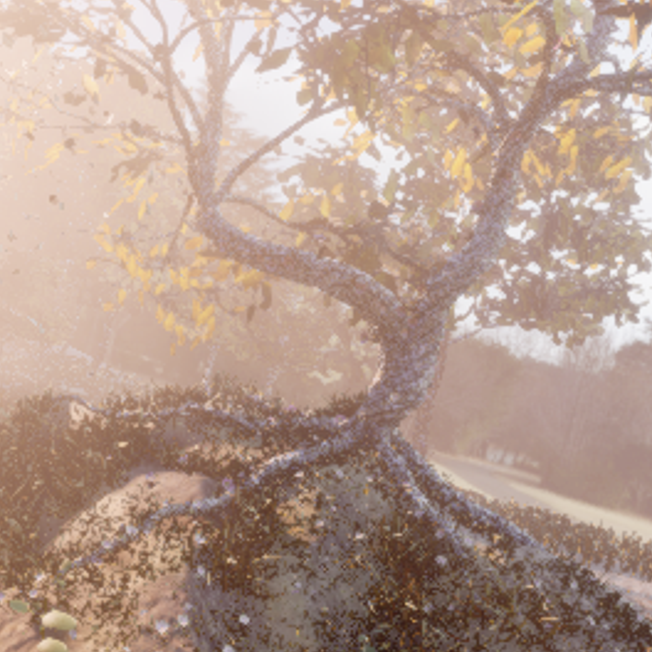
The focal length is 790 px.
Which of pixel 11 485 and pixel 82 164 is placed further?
pixel 82 164

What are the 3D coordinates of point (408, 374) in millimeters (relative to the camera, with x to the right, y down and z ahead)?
(2344, 1602, 24287)

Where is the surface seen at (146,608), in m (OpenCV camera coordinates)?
(-3.78, 5.96, 15.66)

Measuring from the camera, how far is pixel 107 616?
15.4m

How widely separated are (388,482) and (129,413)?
8373mm

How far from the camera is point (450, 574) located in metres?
18.6

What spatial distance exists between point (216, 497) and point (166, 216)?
170 ft

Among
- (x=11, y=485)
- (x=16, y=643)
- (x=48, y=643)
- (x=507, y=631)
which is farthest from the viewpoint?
(x=11, y=485)

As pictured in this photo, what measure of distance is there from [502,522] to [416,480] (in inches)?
105

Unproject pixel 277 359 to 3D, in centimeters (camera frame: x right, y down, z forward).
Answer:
(-392, 282, 5937)

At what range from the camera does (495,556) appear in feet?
66.1

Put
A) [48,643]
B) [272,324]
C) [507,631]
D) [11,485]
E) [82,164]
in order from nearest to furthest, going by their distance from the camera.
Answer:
[48,643], [507,631], [11,485], [272,324], [82,164]

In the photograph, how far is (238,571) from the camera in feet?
55.5

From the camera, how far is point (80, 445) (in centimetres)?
2189

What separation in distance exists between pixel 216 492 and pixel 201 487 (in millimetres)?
454

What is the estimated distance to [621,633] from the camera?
18.3 m

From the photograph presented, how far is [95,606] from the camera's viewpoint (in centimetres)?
1525

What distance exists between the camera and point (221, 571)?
17233mm

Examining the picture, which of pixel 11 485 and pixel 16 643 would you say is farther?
pixel 11 485

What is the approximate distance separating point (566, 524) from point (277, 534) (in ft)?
102

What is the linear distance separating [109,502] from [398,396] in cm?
900

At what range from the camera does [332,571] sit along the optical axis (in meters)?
18.4
